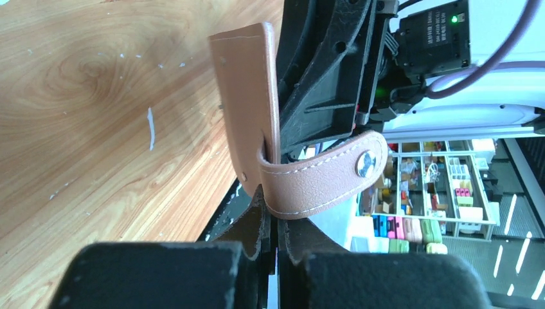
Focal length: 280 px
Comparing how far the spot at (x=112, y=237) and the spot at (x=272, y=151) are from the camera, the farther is the spot at (x=112, y=237).
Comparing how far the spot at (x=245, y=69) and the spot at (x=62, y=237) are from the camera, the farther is the spot at (x=62, y=237).
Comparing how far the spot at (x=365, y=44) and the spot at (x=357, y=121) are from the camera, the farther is the spot at (x=357, y=121).
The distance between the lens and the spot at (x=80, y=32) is 17.4 centimetres.
